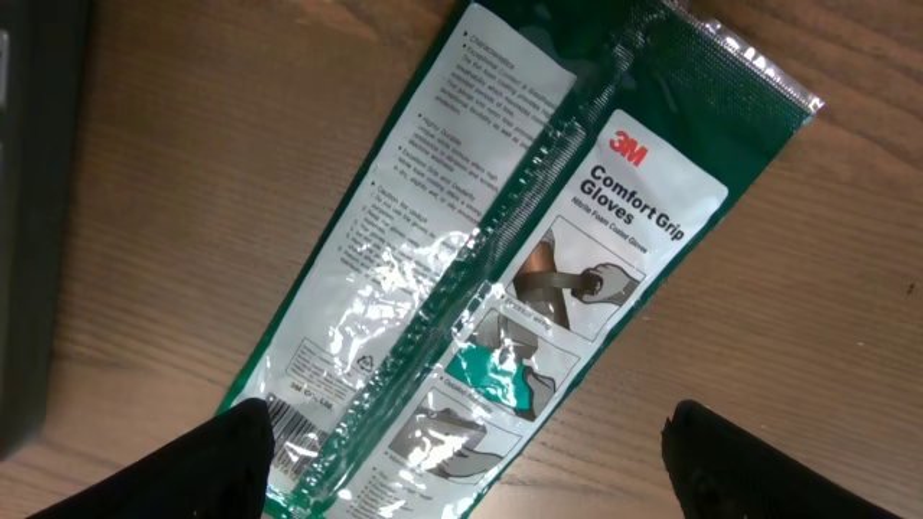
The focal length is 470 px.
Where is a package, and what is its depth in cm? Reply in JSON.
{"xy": [594, 117], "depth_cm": 17.9}
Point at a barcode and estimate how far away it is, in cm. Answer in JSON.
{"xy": [299, 437], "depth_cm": 22.4}
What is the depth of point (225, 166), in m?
0.203
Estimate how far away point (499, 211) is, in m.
0.188
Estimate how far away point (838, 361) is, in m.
0.217
